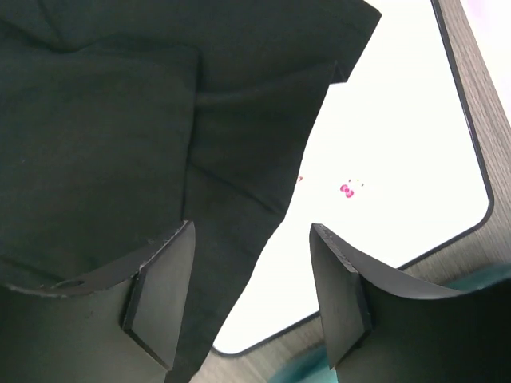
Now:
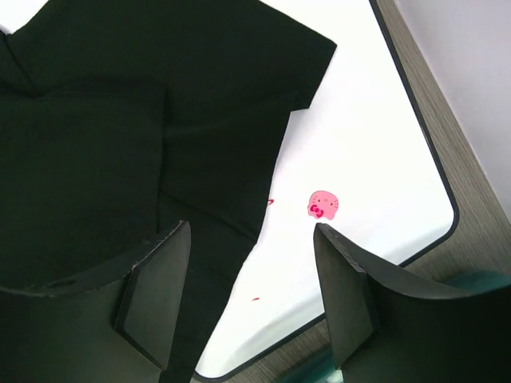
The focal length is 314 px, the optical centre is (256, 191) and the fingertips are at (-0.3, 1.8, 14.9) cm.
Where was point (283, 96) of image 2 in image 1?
[323, 67]
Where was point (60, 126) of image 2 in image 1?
[89, 86]
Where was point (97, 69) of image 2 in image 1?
[129, 27]
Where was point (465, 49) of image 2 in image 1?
out of view
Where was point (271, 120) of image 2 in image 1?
[308, 92]
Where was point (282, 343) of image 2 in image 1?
[300, 324]
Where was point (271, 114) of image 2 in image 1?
[308, 85]
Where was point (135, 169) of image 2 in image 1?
[164, 136]
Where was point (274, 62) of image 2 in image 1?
[314, 29]
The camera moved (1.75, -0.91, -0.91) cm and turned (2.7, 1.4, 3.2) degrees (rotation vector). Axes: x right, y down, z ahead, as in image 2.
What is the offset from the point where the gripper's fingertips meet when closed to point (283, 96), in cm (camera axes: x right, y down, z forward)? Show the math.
In image 1: (323, 67)
Lens distortion: small
Corrected for the turn = (323, 67) rotated by (-2.7, -1.4, -3.2) degrees = (307, 81)
Disparity in x = 307 − 283 = 24 px
Pixels from centre = 307 − 256 = 51 px
Depth = (focal length × move right − pixels from centre × move ahead) ÷ disparity = (314 × 1.75 − 51 × (-0.91)) ÷ 24 = (549.5 − (-46.41)) ÷ 24 = 595.91 ÷ 24 = 24.8 cm
Right of the camera = (x − centre x) × depth ÷ focal length = (283 − 256) × 24.8 ÷ 314 = 2.1 cm
Down from the camera = (y − centre y) × depth ÷ focal length = (96 − 191) × 24.8 ÷ 314 = -7.5 cm
From the fingertips = (right, down, depth) − fingertips = (2.1, -7.5, 24.8) − (-0.3, 1.8, 14.9) = (2.4, -9.3, 9.9) cm
Would closing now pinch that exact spot? no
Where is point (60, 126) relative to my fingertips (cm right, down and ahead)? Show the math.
In image 1: (89, 86)
Lens distortion: small
Corrected for the turn = (89, 86) rotated by (-2.7, -1.4, -3.2) degrees = (76, 111)
Disparity in x = 76 − 60 = 16 px
Pixels from centre = 76 − 256 = -180 px
Depth = (focal length × move right − pixels from centre × move ahead) ÷ disparity = (314 × 1.75 − (-180) × (-0.91)) ÷ 16 = (549.5 − 163.8) ÷ 16 = 385.7 ÷ 16 = 24.1 cm
Right of the camera ≈ -15.3 cm
Down from the camera ≈ -5.0 cm
From the fingertips = (right, down, depth) − fingertips = (-15.3, -5.0, 24.1) − (-0.3, 1.8, 14.9) = (-15.0, -6.8, 9.2) cm
Would closing now pinch that exact spot? no
